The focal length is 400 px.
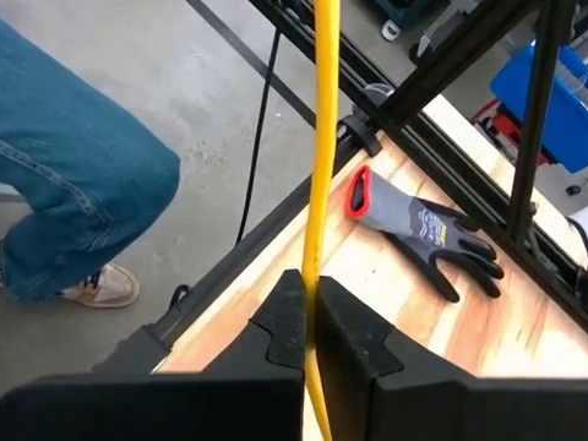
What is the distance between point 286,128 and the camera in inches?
61.31

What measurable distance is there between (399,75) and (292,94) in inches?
30.73

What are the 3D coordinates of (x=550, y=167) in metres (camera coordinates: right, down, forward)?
(1.585, -0.330, 2.529)

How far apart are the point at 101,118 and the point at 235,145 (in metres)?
0.956

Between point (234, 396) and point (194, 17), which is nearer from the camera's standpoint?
point (234, 396)

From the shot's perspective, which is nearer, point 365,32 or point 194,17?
point 194,17

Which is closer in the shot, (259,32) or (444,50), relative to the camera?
(444,50)

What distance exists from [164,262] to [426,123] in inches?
31.15

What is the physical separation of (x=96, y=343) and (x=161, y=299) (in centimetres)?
18.6

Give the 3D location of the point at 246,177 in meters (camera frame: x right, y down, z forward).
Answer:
(-0.163, -0.148, 1.349)

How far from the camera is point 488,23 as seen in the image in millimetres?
400

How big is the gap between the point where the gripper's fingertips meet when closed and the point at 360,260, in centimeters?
30.7

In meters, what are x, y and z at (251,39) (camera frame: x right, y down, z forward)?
(-0.186, -0.784, 1.711)

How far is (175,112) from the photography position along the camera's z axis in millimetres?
1341

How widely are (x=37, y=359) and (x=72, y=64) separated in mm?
917

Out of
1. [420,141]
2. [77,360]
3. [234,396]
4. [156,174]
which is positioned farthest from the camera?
[77,360]

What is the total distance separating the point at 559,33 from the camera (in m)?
0.377

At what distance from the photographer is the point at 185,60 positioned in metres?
1.473

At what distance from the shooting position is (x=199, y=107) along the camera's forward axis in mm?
1400

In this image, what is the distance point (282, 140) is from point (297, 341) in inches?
58.43

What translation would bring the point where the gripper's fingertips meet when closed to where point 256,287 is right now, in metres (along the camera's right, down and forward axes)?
(-0.037, 0.038, 0.230)

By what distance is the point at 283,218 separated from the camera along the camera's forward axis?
1.272 ft

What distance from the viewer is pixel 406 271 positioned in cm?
43.3

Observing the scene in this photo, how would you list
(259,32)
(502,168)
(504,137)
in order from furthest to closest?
(504,137) > (259,32) > (502,168)

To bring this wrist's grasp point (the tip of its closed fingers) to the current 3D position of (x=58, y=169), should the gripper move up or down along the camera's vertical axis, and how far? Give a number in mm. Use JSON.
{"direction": "up", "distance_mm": 76}

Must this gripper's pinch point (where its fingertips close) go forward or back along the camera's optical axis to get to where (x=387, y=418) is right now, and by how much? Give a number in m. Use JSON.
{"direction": "back", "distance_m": 0.053}

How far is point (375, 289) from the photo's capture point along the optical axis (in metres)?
0.401
